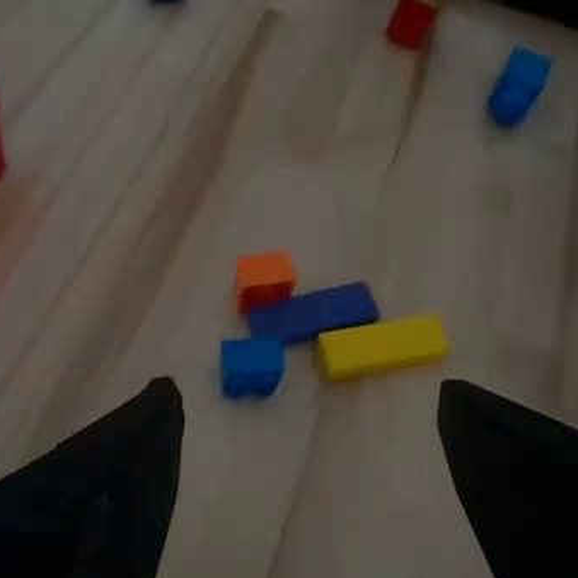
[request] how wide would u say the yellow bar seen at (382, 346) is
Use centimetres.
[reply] 2.8 cm wide.
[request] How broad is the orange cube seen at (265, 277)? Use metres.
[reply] Something like 0.034 m.
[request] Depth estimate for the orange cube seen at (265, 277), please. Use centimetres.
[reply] I'd say 31.0 cm.
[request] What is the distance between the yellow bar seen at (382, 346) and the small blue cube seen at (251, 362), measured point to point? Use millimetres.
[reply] I'd say 81 mm.
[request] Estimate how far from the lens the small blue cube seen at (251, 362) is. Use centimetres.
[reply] Its depth is about 28.6 cm.
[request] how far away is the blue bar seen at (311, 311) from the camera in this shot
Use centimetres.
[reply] The depth is 32.4 cm.
